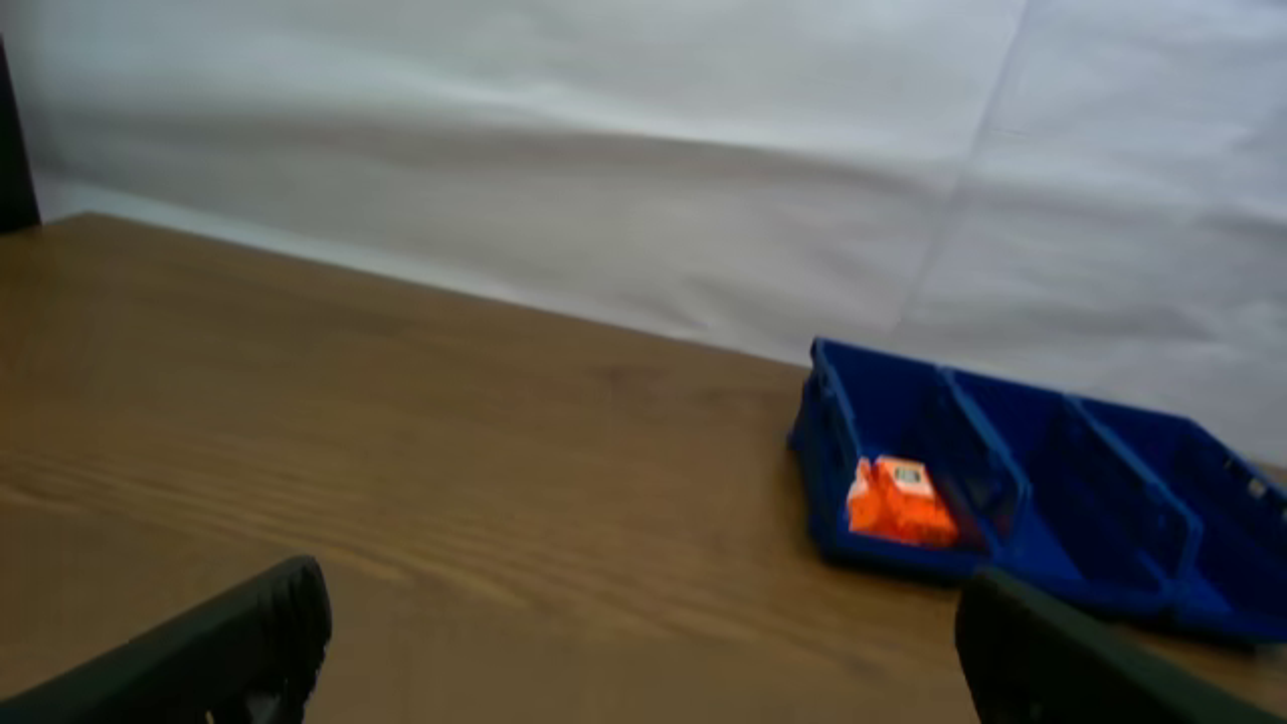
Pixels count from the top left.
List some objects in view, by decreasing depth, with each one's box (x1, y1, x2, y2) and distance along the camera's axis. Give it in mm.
1. blue plastic bin: [790, 340, 1028, 577]; 496 mm
2. blue plastic bin: [949, 370, 1201, 615]; 418 mm
3. blue plastic bin: [1082, 400, 1287, 642]; 412 mm
4. orange packet: [847, 457, 959, 547]; 406 mm

